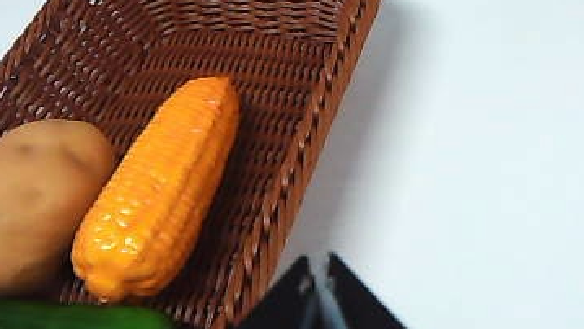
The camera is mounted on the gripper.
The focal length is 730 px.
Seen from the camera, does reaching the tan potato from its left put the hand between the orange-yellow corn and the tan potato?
no

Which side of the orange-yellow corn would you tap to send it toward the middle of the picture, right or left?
left

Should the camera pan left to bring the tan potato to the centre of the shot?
yes

